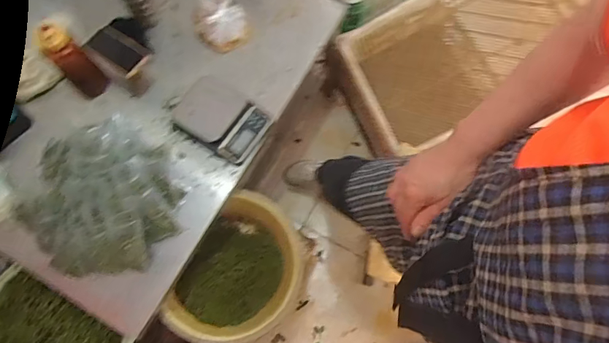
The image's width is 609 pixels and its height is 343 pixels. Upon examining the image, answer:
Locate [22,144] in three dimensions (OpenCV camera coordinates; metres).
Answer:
(-0.748, -0.073, 1.086)

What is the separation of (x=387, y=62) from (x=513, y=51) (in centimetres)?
40.7

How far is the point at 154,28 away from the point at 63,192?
542 mm

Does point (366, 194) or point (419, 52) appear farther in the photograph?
point (419, 52)

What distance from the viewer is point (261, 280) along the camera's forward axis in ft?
3.712

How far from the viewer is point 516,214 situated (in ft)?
0.805

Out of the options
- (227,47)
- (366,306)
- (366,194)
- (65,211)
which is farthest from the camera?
(366,306)

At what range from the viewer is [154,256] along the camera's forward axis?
3.144 ft

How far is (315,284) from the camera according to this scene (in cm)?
137.4

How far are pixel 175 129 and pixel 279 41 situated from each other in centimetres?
38.7

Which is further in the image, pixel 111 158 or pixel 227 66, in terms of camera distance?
pixel 227 66

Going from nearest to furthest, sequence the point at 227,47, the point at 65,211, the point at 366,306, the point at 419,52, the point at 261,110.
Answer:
the point at 65,211
the point at 261,110
the point at 227,47
the point at 366,306
the point at 419,52

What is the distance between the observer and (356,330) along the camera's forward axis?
1.318 metres

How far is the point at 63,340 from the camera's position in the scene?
3.058 ft

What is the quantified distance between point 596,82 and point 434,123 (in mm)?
1016

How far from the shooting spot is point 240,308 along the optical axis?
1103mm

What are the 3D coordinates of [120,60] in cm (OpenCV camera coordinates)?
(-48.2, -29.2, 107.5)

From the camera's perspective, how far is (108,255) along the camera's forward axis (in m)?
0.906

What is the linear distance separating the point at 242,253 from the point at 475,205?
33.35 inches

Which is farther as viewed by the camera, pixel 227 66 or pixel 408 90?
pixel 408 90

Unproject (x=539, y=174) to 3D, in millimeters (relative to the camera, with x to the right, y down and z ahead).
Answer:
(131, 2, 227)

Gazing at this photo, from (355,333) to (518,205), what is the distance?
1.183 metres

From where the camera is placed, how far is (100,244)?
887 mm
